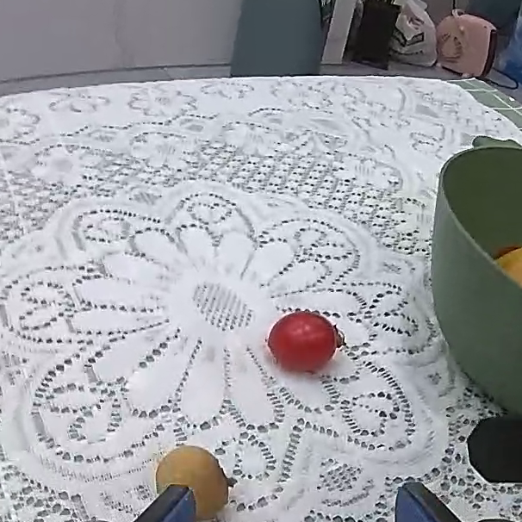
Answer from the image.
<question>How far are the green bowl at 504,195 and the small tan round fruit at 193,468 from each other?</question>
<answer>25.9 cm</answer>
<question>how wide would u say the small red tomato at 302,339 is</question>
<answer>3.0 cm</answer>
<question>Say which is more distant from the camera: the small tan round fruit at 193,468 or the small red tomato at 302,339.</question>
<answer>The small red tomato</answer>
